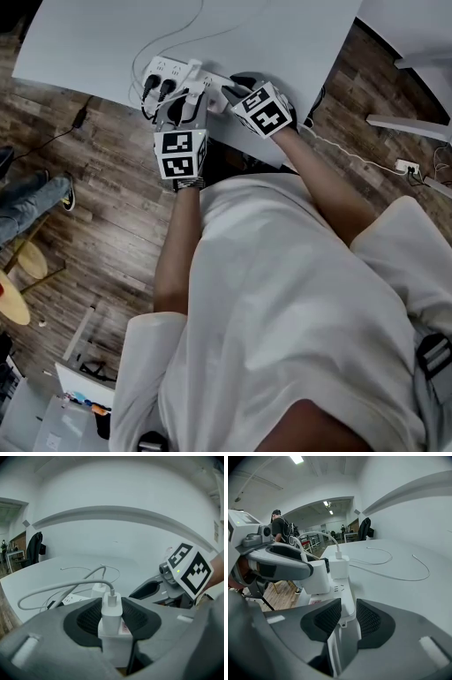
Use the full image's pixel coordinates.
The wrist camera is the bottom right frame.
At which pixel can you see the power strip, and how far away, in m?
[343, 596], 0.121 m

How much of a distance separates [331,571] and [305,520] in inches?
260.29

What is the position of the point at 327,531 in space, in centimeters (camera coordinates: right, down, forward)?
(-112.3, -304.6, 507.3)

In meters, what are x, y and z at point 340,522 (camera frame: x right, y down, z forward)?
(-0.023, -3.794, 4.897)

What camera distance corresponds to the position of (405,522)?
550 millimetres

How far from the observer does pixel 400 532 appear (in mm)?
709

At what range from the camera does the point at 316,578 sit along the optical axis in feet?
0.367

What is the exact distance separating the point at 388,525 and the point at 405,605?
149.7cm

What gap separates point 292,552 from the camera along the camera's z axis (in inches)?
4.72

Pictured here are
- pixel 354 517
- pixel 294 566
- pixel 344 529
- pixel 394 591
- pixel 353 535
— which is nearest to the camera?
pixel 294 566

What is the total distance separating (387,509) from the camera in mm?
808

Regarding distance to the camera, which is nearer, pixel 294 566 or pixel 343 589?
pixel 294 566

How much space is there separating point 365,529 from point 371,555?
1.363 meters

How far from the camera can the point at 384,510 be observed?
2.952 ft

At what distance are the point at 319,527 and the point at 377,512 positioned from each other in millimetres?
5009

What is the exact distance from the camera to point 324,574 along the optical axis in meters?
0.114

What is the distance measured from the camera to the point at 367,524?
124.8 cm

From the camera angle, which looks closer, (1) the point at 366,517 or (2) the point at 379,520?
(2) the point at 379,520
